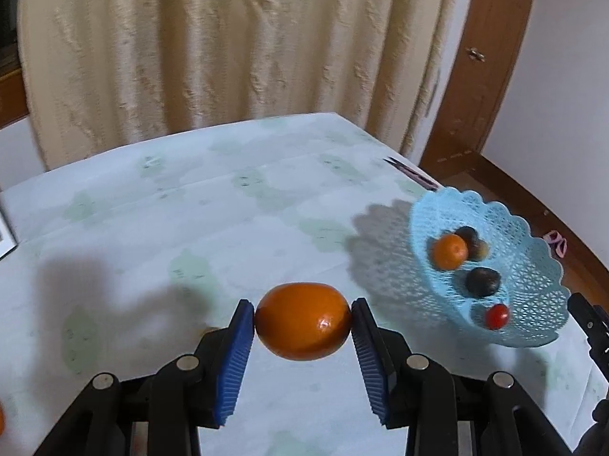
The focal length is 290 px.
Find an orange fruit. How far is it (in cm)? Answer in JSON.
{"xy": [301, 320], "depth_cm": 10.5}
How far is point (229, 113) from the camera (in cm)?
67.3
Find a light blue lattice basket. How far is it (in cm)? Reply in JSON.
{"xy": [532, 290], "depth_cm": 26.4}
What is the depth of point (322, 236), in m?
0.31
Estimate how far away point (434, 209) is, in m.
0.32
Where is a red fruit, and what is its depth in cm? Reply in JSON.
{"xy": [497, 316], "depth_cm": 23.2}
